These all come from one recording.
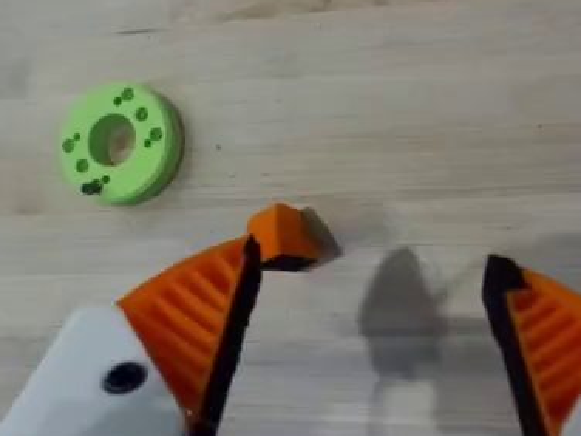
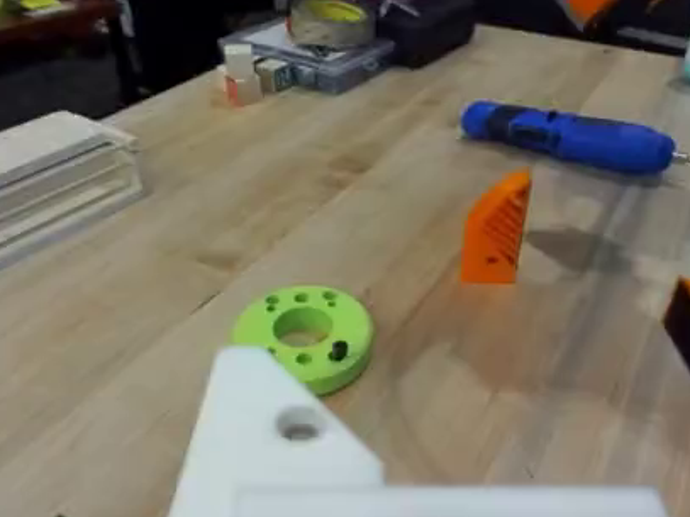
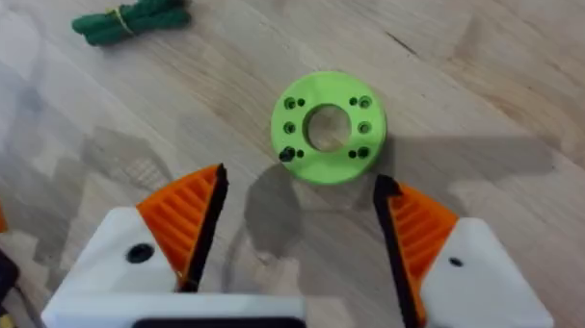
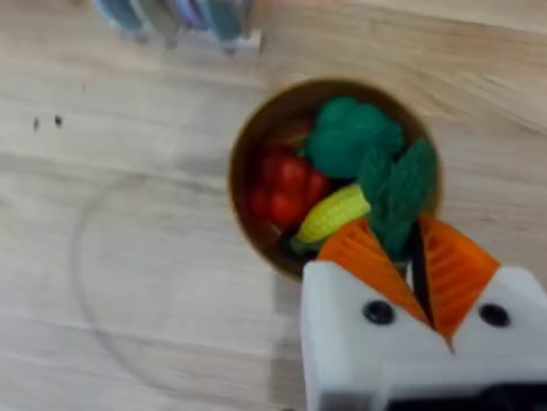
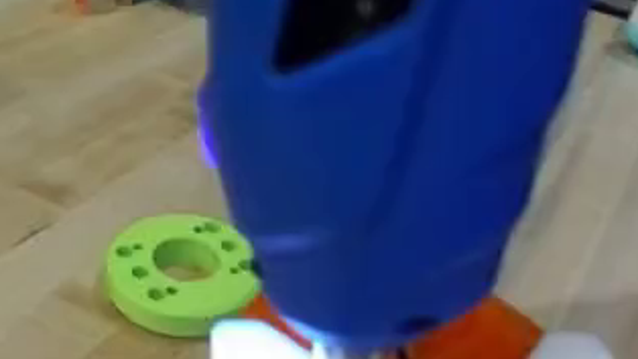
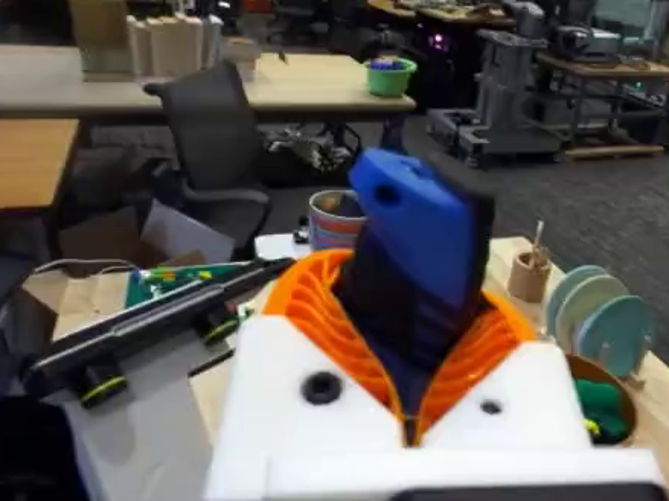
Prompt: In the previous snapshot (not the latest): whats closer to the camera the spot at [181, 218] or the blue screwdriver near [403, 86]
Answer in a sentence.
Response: It's the blue screwdriver near [403, 86].

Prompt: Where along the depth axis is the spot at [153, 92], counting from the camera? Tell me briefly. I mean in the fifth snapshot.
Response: 59.7 cm.

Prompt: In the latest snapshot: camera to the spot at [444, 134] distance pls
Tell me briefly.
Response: Estimated at 454.8 cm.

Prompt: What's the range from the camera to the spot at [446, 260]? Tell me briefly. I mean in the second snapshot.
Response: About 47.7 cm from the camera.

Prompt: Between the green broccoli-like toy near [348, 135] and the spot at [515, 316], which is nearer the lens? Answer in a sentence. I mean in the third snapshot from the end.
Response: The closer one is the spot at [515, 316].

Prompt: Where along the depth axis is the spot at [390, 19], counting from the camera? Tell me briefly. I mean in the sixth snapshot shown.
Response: 470.0 cm or so.

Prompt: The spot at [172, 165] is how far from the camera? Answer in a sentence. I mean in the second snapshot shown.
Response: I'd say 61.3 cm.

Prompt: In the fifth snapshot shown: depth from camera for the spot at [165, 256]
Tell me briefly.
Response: Maybe 41.4 cm.

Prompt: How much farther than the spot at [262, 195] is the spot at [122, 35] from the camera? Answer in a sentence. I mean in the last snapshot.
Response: The spot at [122, 35] is 66.2 cm farther back.

